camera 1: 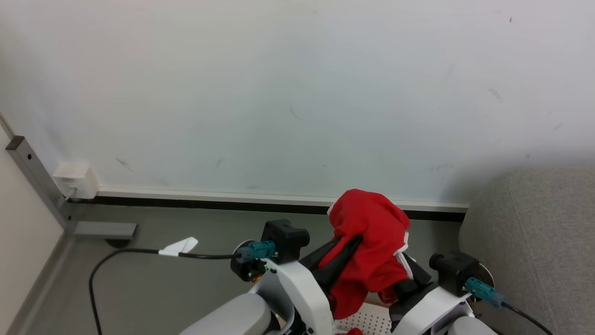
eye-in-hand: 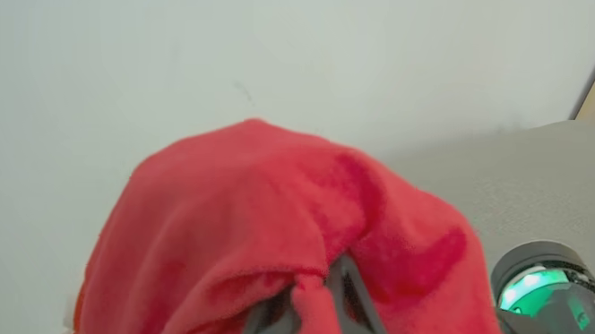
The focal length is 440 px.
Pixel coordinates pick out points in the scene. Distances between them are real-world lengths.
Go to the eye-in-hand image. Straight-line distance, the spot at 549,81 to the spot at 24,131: 128.7cm.
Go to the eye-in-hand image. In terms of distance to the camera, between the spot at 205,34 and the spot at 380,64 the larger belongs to the spot at 380,64.
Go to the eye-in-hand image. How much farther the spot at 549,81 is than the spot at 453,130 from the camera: 21.0cm.
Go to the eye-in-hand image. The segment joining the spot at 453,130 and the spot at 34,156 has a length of 86.5cm.
